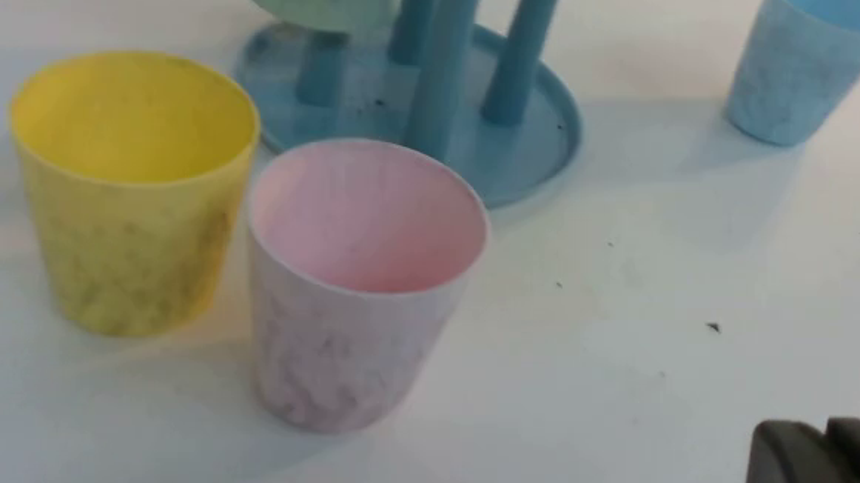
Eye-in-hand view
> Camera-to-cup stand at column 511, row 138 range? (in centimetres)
49
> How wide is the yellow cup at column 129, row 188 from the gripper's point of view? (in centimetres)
7
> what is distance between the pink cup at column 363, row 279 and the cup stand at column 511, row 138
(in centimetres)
18
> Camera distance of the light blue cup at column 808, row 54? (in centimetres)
52
